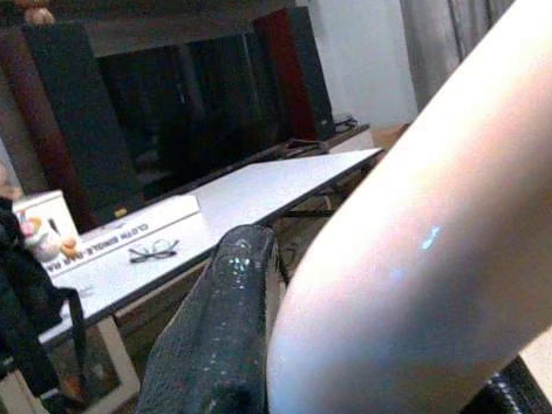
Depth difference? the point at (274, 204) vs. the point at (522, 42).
It's 1176mm farther away.
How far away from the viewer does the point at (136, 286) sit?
Approximately 943mm.
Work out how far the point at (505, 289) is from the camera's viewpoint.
That's 67mm.
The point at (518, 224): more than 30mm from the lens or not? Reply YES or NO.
YES
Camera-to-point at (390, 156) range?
The camera is 78mm from the point at (390, 156).
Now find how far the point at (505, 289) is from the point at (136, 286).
Just about 940mm.
